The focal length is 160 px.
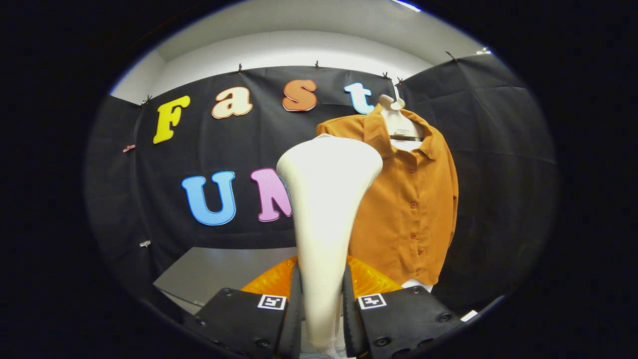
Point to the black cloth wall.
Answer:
(498, 164)

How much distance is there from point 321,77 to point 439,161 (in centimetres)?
93.5

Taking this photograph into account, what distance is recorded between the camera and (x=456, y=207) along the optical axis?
1.346 ft

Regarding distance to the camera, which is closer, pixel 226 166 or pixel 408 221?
pixel 408 221

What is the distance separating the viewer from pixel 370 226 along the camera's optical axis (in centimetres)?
35.5

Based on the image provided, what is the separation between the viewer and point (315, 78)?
2.734 ft

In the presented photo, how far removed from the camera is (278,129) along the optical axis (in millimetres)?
804

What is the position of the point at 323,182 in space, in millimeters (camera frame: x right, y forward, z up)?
(0, 122, 3)

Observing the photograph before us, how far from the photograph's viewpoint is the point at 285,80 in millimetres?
779

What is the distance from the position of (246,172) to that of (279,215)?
312mm

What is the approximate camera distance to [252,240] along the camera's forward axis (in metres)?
0.801

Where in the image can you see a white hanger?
[398, 107]

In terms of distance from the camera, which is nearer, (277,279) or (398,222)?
(277,279)

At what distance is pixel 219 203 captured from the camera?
74.0cm

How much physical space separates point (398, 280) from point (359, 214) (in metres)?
0.290

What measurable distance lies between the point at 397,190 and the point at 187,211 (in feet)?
3.334

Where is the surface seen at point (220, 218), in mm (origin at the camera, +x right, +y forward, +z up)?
(-555, 746, -198)

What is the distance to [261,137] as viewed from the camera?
78.1 cm

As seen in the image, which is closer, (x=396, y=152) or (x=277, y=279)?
(x=277, y=279)
